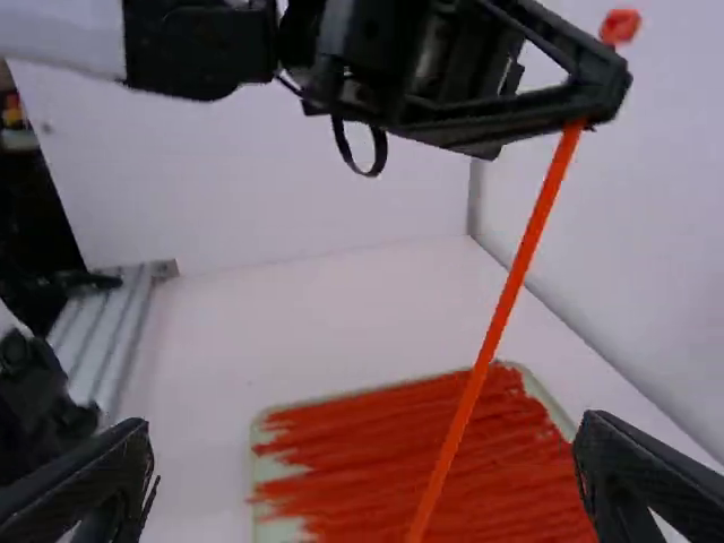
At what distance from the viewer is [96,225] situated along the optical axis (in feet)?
2.586

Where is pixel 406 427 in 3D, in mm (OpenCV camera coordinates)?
(52, 179, 528)

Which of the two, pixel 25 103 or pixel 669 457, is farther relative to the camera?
pixel 25 103

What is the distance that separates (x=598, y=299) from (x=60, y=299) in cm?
87.2

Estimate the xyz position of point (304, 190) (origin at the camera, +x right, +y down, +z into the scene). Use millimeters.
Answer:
(-112, -165, 854)

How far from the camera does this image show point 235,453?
1.678ft

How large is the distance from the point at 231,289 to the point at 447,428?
1.587ft

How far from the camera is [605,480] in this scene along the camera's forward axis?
0.276 feet

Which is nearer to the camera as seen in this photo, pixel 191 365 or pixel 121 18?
pixel 121 18

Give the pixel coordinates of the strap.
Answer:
[510,284]

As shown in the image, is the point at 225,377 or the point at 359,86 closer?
the point at 359,86

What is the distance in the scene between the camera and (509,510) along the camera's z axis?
1.417ft

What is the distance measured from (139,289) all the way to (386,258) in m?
0.462

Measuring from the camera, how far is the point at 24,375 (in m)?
0.366

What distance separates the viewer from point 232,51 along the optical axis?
0.225m

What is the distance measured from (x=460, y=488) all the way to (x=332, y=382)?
221 millimetres

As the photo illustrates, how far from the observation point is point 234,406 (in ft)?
1.883

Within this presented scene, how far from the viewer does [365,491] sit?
1.501 feet
